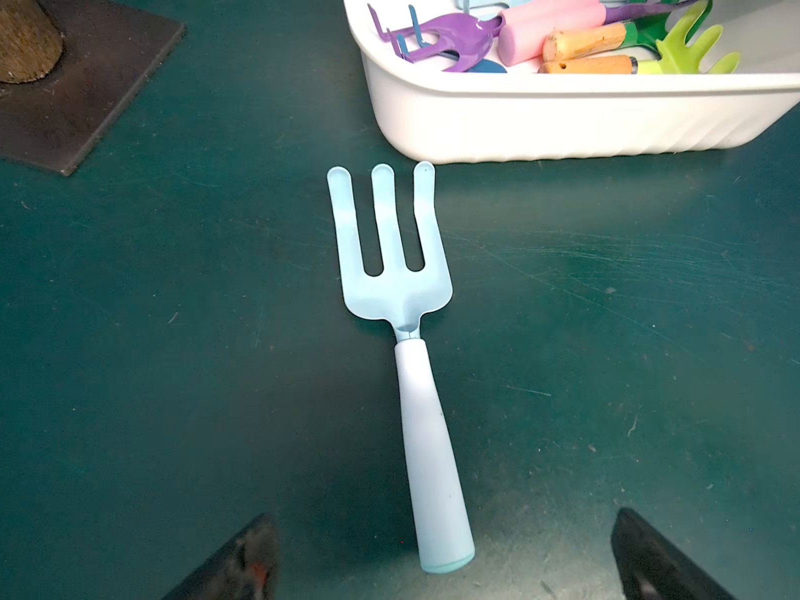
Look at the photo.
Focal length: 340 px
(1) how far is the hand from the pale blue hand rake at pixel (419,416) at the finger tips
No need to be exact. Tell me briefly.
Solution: My estimate: 0.07 meters.
